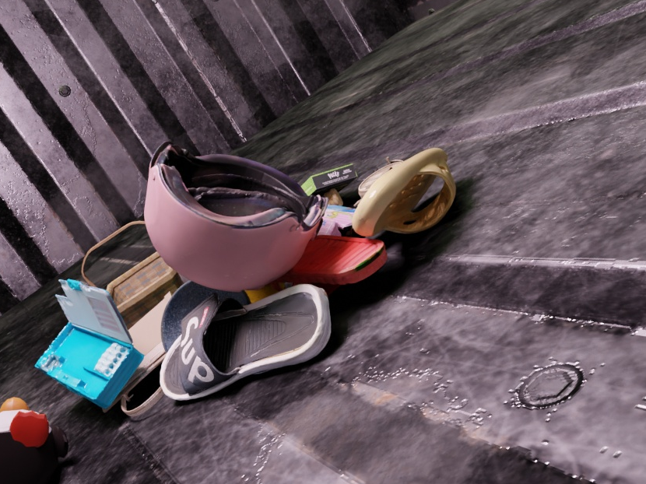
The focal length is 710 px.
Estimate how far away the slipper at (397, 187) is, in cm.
92.3
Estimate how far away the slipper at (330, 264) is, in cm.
93.2
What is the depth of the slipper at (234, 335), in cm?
85.4
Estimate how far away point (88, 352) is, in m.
1.018
